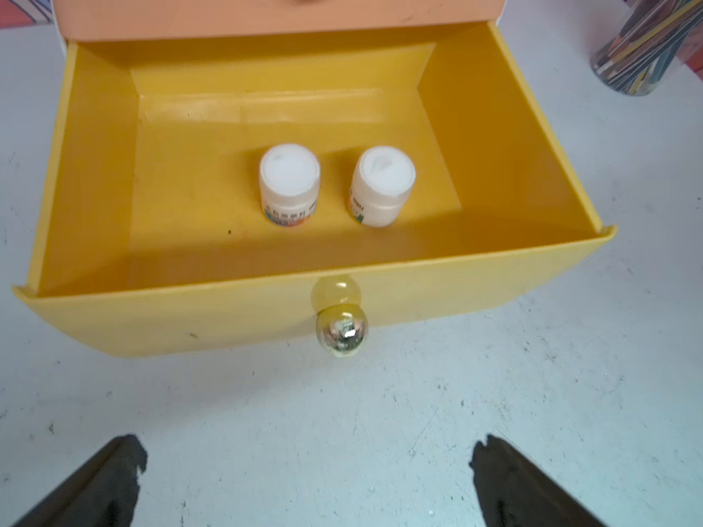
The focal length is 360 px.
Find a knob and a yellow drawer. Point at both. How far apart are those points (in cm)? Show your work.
Knob: pixel (341, 337), depth ≈ 15.3 cm
Yellow drawer: pixel (178, 323), depth ≈ 14.8 cm
Difference in the image plane ≈ 6.8 cm
Depth difference = 15.3 − 14.8 = 0.5 cm
Total distance = √(difference in the image plane² + depth difference²) = √(6.8² + 0.5²) = 6.8 cm
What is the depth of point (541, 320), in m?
0.32
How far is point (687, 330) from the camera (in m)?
0.33
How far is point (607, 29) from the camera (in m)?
0.51
